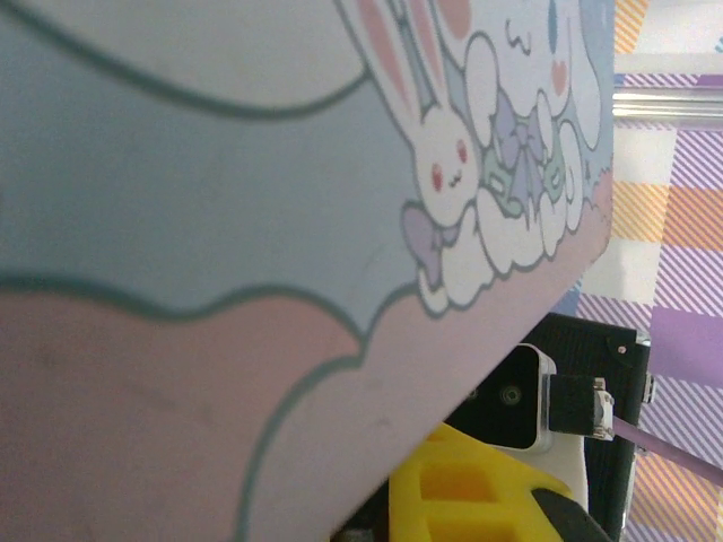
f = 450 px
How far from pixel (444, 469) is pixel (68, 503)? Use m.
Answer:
0.053
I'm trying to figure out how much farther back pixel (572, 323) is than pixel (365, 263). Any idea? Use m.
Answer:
0.370
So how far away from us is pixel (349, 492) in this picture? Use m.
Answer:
0.064
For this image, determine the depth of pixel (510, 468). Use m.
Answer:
0.071
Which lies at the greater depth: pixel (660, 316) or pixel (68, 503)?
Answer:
pixel (660, 316)
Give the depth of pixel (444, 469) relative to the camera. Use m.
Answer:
0.072
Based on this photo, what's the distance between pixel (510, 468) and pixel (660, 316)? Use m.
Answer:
0.628
